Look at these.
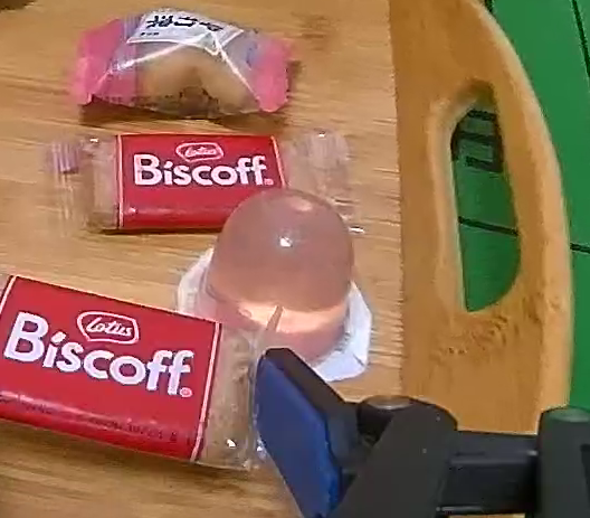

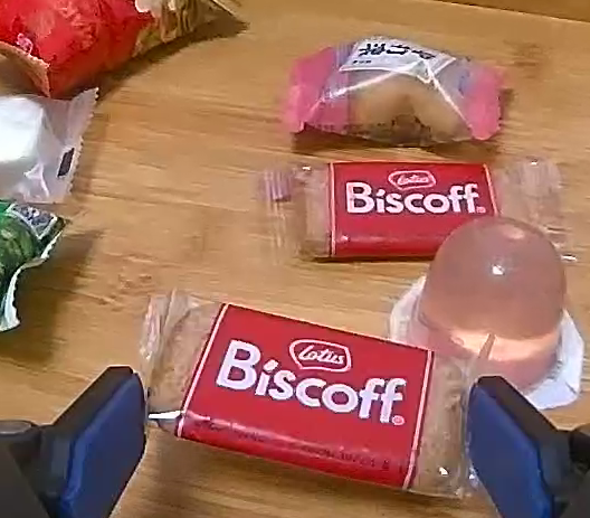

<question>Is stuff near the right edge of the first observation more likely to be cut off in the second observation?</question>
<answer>Yes.</answer>
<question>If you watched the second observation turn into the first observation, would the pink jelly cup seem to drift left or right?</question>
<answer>Left.</answer>
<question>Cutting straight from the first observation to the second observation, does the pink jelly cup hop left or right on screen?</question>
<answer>Right.</answer>
